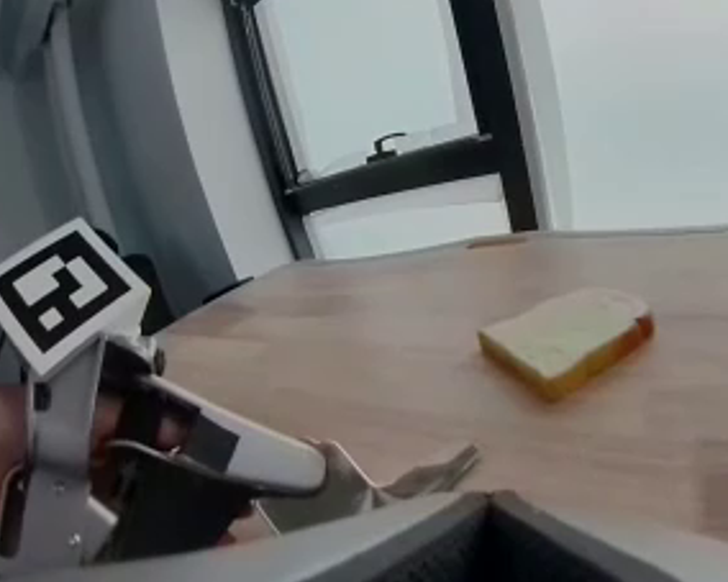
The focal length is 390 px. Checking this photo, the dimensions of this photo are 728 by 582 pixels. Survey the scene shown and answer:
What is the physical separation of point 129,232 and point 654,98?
2.205 metres

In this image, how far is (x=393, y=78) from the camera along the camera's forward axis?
42.27 inches

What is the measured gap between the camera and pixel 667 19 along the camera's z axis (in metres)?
0.560

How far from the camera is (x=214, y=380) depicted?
506 mm

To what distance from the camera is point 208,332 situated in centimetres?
74.3

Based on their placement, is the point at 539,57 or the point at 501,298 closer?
the point at 501,298

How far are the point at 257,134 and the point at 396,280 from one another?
3.321ft

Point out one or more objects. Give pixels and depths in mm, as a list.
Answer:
- bread (570, 334): 273 mm

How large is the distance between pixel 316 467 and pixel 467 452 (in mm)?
97

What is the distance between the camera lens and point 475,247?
680 millimetres

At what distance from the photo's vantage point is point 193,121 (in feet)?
4.052

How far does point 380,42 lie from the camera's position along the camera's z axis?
41.32 inches

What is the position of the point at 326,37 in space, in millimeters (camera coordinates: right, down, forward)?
(-156, -805, 1155)

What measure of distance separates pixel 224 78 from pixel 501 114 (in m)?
0.992

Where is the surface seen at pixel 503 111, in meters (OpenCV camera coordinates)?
(0.306, -0.426, 0.816)

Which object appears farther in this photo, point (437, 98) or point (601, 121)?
point (437, 98)

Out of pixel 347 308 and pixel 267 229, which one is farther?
pixel 267 229

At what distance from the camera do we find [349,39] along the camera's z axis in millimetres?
1109
